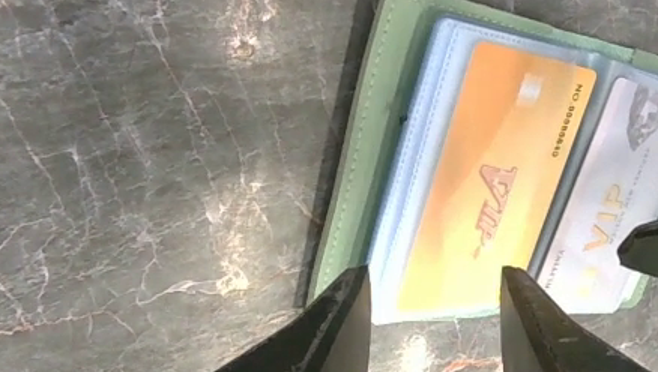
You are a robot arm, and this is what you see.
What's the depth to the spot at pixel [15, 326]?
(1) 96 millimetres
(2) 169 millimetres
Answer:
(2)
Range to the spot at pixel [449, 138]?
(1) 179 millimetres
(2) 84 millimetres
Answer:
(1)
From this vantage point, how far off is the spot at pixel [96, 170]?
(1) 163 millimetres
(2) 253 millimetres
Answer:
(1)
